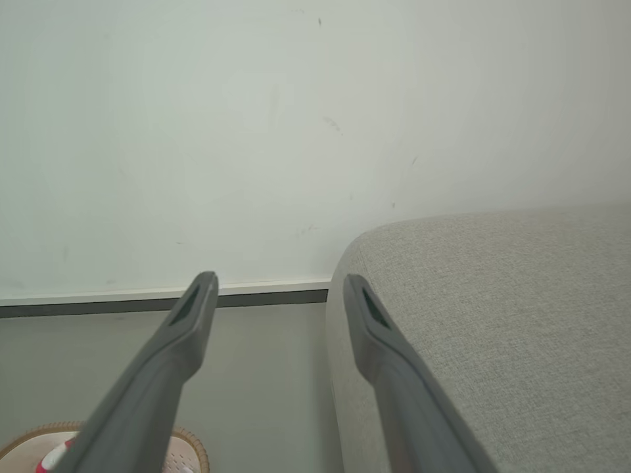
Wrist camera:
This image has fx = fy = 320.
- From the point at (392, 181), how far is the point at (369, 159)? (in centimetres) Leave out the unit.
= 7.0
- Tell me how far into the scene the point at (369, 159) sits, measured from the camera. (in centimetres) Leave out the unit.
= 66.3
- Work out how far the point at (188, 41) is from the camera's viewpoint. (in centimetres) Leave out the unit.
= 54.2
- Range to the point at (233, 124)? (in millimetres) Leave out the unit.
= 610
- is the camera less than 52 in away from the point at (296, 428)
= Yes
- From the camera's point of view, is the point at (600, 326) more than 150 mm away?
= Yes
